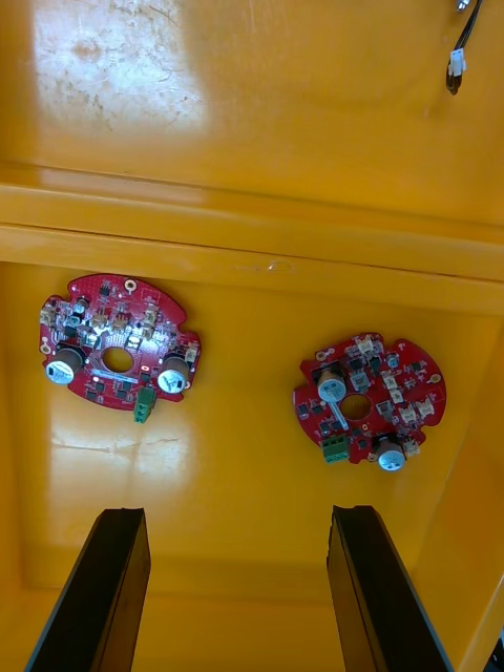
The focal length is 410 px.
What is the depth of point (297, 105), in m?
0.206
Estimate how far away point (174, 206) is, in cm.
16.1
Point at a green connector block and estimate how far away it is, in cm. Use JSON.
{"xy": [146, 400], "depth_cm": 24.7}
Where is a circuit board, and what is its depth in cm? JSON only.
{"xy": [399, 391], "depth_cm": 24.7}
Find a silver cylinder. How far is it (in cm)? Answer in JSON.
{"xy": [63, 368], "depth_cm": 22.8}
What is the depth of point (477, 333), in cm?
25.0
